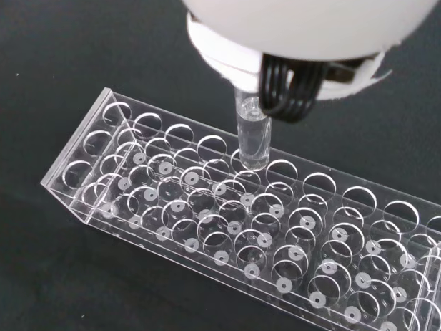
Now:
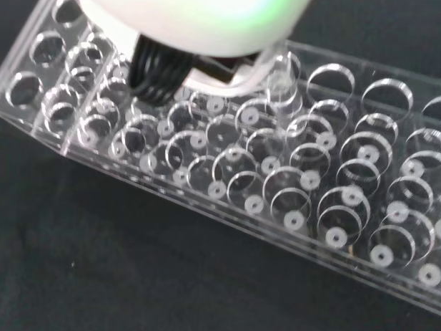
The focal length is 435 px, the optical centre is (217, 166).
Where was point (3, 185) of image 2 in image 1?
[29, 248]
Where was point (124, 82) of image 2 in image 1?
[142, 164]
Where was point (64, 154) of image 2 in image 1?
[87, 221]
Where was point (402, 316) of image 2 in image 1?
out of view
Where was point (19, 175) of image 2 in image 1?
[45, 240]
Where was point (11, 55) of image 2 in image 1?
[68, 145]
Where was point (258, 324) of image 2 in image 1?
out of view
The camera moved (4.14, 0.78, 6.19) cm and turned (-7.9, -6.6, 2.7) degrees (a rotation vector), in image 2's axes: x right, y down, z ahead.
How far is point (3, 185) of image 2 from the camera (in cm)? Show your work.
Same point in image 1: (29, 248)
Lens distortion: small
Corrected for the turn = (29, 248) rotated by (7.9, 6.6, -2.7) degrees = (91, 192)
Parallax in x = 91 - 3 = 88 px
Pixels from centre = 91 - 217 = -126 px
Depth = (focal length · move right - pixels from centre · move ahead) / parallax = (435 · 4.14 - (-126) · 6.19) / 88 = (1800.9 - (-779.94)) / 88 = 2580.84 / 88 = 29.3 cm
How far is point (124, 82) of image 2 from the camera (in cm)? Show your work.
Same point in image 1: (142, 164)
Lens distortion: small
Corrected for the turn = (142, 164) rotated by (7.9, 6.6, -2.7) degrees = (191, 106)
Parallax in x = 191 - 124 = 67 px
Pixels from centre = 191 - 217 = -26 px
Depth = (focal length · move right - pixels from centre · move ahead) / parallax = (435 · 4.14 - (-26) · 6.19) / 67 = (1800.9 - (-160.94)) / 67 = 1961.84 / 67 = 29.3 cm
